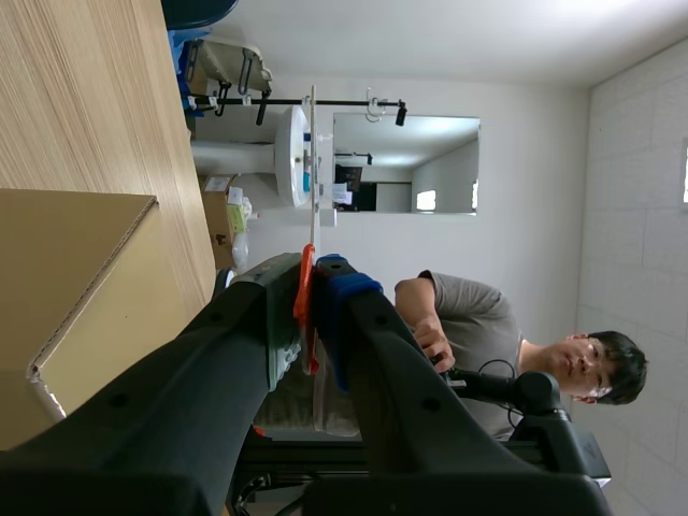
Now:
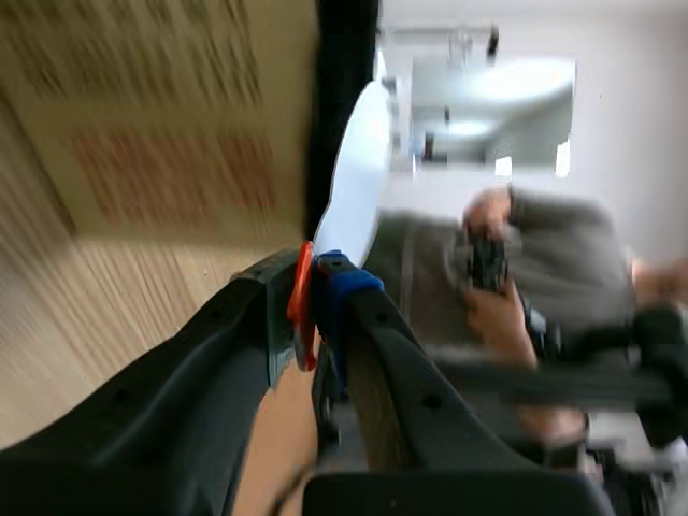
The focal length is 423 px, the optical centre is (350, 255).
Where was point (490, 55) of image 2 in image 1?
[398, 123]
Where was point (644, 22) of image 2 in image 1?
[532, 87]
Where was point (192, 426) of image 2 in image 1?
on the gripper
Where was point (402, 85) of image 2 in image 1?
[324, 138]
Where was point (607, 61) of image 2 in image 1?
[505, 119]
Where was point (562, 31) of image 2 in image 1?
[465, 92]
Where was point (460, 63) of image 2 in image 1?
[376, 118]
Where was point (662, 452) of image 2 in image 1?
hidden
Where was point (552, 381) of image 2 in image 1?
hidden
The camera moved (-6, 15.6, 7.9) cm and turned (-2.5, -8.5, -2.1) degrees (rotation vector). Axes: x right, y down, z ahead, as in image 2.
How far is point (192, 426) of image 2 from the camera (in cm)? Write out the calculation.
Same point in image 1: it moves with the camera, so can't triangulate
Depth by eye ≈ 6.6 cm
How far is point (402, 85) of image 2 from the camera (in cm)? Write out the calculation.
Same point in image 1: (324, 138)
Lens distortion: small
Without the rotation = (324, 138) rotated by (2.5, 8.5, 2.1) degrees = (392, 118)
Disparity in y = 118 - 85 = 33 px
Pixels from centre = 118 - 255 = -137 px
Depth = (focal length × move down - pixels from centre × move ahead) / disparity = (423 × 15.6 - (-137) × 7.9) / 33 = (6598.8 - (-1082.3)) / 33 = 7681.1 / 33 = 232.8 cm
